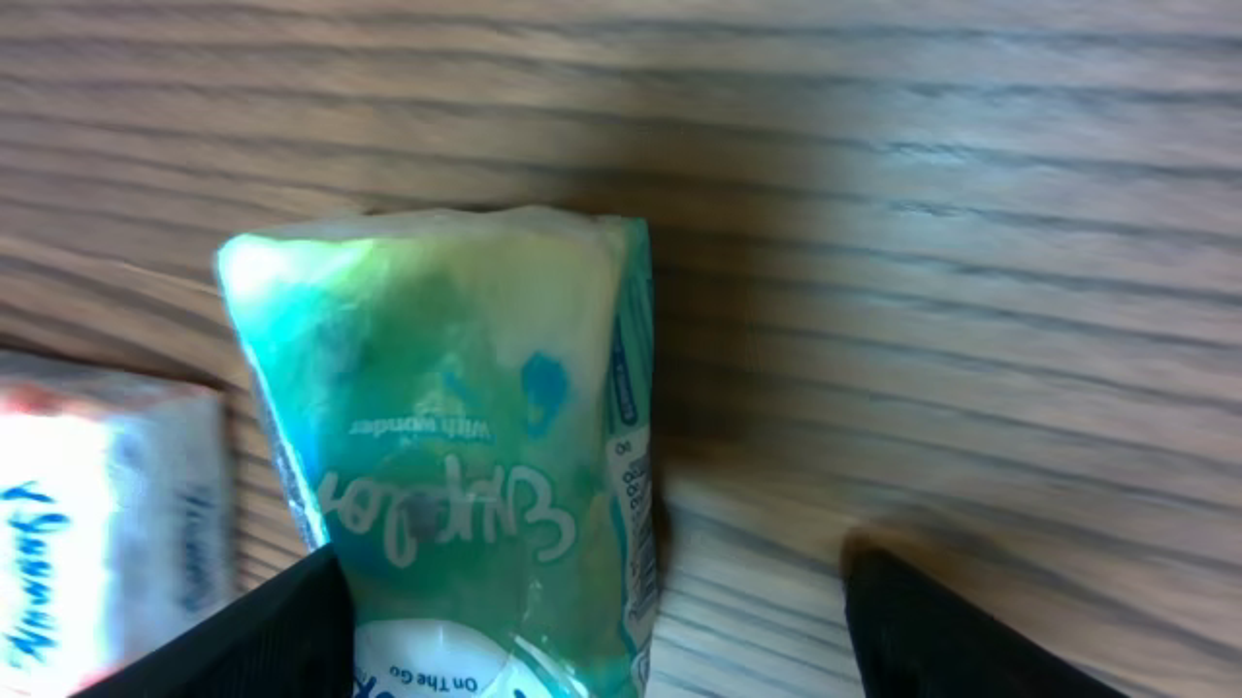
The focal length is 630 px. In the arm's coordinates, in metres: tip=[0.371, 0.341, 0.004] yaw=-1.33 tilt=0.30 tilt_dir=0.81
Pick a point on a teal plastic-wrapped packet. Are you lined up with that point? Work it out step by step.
Teal plastic-wrapped packet: at (447, 326)
Going straight down, the gripper lands at: (613, 577)
Gap right in the image ≈ -0.015 m
Gap up in the image ≈ 0.041 m
Image right, in the arm's axes = (cos(yaw), sin(yaw)) = (cos(-1.33), sin(-1.33)) = (0.238, -0.971)
Image up, in the arm's axes = (-sin(yaw), cos(yaw)) = (0.971, 0.238)
Move = gap right · image right + gap up · image up = -0.015 · (0.238, -0.971) + 0.041 · (0.971, 0.238) = (0.036, 0.024) m
Goal = tip + move = (0.371, 0.341) + (0.036, 0.024) = (0.407, 0.365) m
Length of the move = √(0.036² + 0.024²) = 0.043 m
Lined up (within 0.02 m)? 0.043 ≥ 0.02, so no
